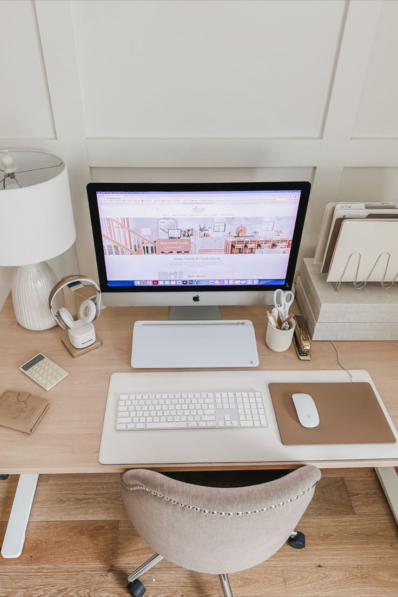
* **longer object the imac computer vs the white keyboard:** The imac computer
* **straight-line distance the white over-ear headphone at <85, 313> to the monitor aluminum stand at <194, 313>:** 1 foot
* **sensor-to-white calculator distance:** 6 feet
* **estimated 3D distance, the white calculator at <44, 371> to the imac computer at <196, 243>:** 2 feet
